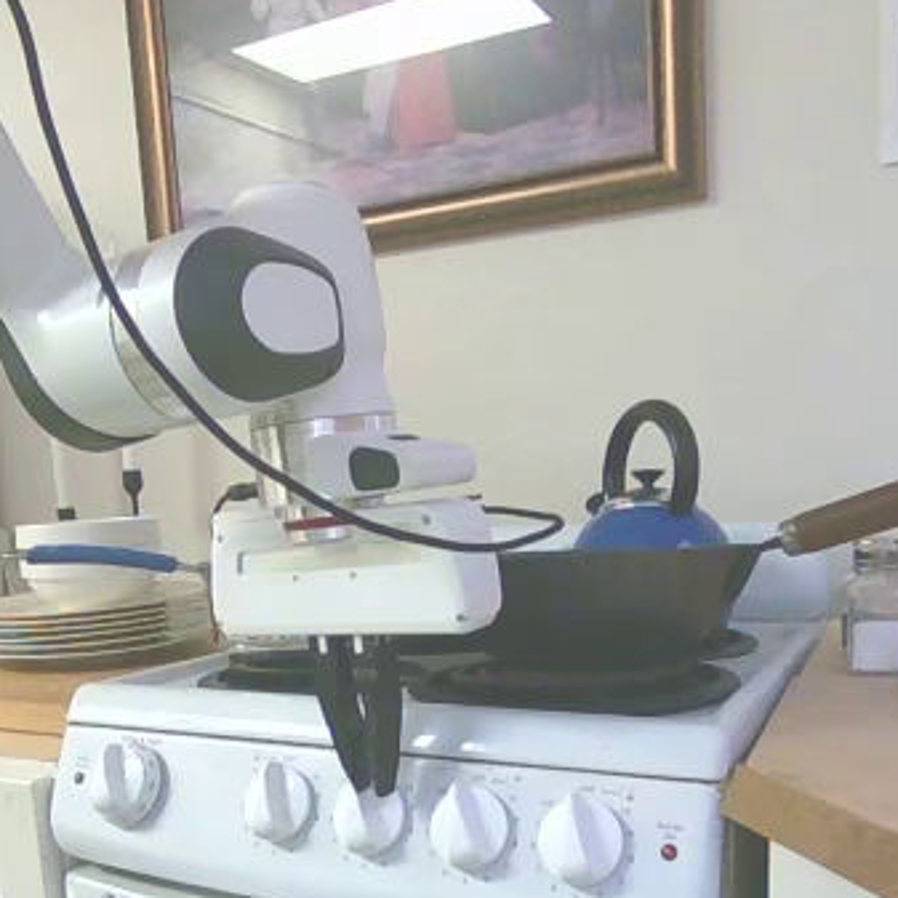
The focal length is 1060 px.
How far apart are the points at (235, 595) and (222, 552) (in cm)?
2.8
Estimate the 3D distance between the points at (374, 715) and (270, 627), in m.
0.09
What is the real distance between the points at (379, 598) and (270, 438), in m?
0.11
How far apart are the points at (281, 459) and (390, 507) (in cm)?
7.0
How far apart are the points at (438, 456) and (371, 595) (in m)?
0.09
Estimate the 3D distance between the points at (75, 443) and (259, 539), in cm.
12.1
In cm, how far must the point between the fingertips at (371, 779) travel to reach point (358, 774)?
1.1
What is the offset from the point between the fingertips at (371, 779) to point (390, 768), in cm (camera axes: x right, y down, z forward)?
1.1, -0.7, -0.2
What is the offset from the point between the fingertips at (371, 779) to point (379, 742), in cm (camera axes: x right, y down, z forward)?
0.5, -2.5, -1.5
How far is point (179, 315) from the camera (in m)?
0.49
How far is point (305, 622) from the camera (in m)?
0.63
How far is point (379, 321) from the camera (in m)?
0.60
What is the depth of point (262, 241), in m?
0.52
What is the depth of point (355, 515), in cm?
58.4
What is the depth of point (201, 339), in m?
0.49
